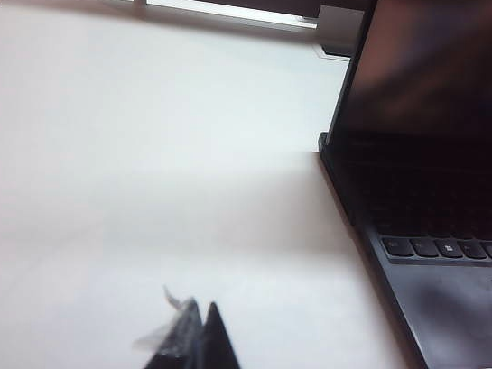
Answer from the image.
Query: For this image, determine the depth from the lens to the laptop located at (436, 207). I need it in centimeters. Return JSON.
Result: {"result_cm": 33.6}
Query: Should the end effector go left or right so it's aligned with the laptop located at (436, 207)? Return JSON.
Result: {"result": "right"}
